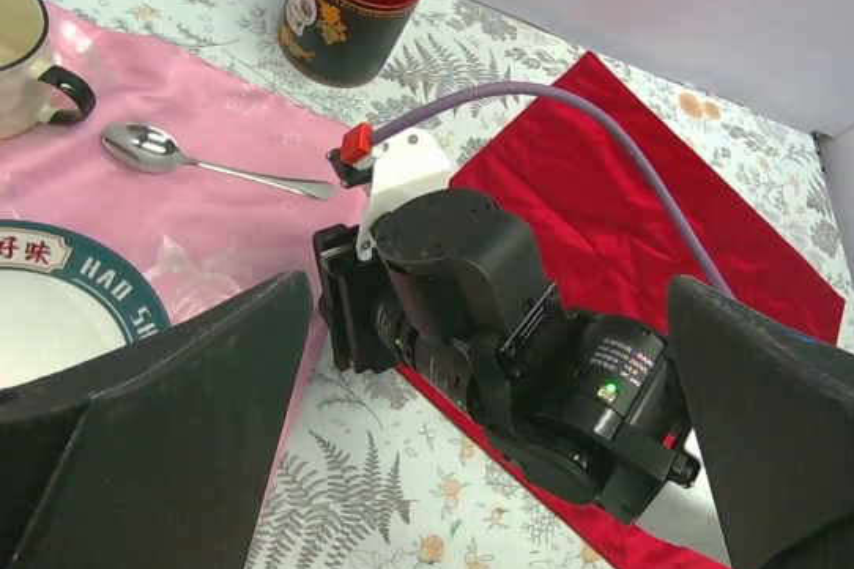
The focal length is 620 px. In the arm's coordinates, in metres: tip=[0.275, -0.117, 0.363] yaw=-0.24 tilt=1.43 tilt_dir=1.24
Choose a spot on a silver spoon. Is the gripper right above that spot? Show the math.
Silver spoon: pixel (137, 145)
Spot straight below the gripper: (237, 466)
Gap right in the picture: about -0.113 m
Gap up in the picture: about 0.203 m
Picture right, in the arm's axes = (cos(yaw), sin(yaw)) = (cos(-0.24), sin(-0.24)) = (0.971, -0.238)
Picture up, in the arm's axes = (-sin(yaw), cos(yaw)) = (0.238, 0.971)
Move = gap right * picture right + gap up * picture up = -0.113 * (0.971, -0.238) + 0.203 * (0.238, 0.971) = (-0.061, 0.224) m
Target = tip + move = (0.275, -0.117) + (-0.061, 0.224) = (0.214, 0.107) m
Length of the move = sqrt((-0.061)^2 + 0.224^2) = 0.232 m
Lined up (within 0.02 m)? 0.232 >= 0.02, so no
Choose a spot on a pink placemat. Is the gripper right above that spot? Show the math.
Pink placemat: pixel (208, 234)
Spot straight below the gripper: (237, 466)
Gap right in the picture: about -0.053 m
Gap up in the picture: about 0.157 m
Picture right, in the arm's axes = (cos(yaw), sin(yaw)) = (cos(-0.24), sin(-0.24)) = (0.971, -0.238)
Picture up, in the arm's axes = (-sin(yaw), cos(yaw)) = (0.238, 0.971)
Move = gap right * picture right + gap up * picture up = -0.053 * (0.971, -0.238) + 0.157 * (0.238, 0.971) = (-0.014, 0.165) m
Target = tip + move = (0.275, -0.117) + (-0.014, 0.165) = (0.261, 0.048) m
Length of the move = sqrt((-0.014)^2 + 0.165^2) = 0.166 m
Lined up (within 0.02 m)? 0.166 >= 0.02, so no
